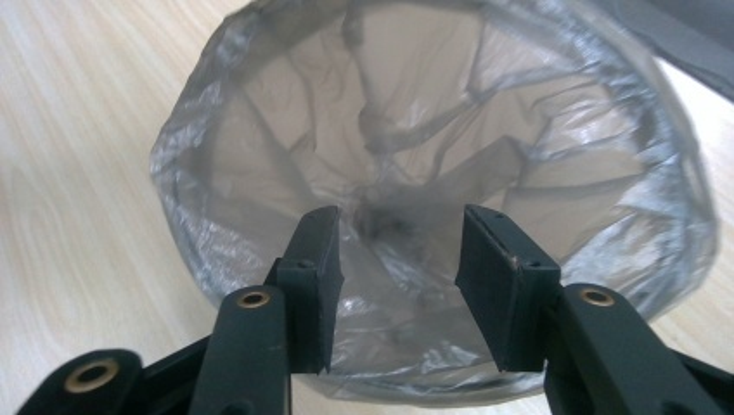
Work out how far the point at (89, 241) is from the point at (684, 59). Give it in millimeters. Use a full sentence. Answer: A string stretched from the point at (89, 241) to the point at (684, 59) would measure 1744 millimeters.
Depth check: which is nearer the camera, the point at (674, 19) or the point at (495, 253)? Use a full sentence. Answer: In the comparison between the point at (674, 19) and the point at (495, 253), the closer to the camera is the point at (495, 253).
In this picture, how far from the camera is the point at (338, 83) in millimeters? Use a full sentence. Answer: The point at (338, 83) has a depth from the camera of 188 millimeters.
Distance between the point at (37, 267) and the point at (495, 253) please
Give it in millimeters. Use a full sentence. Answer: The straight-line distance between the point at (37, 267) and the point at (495, 253) is 323 millimeters.
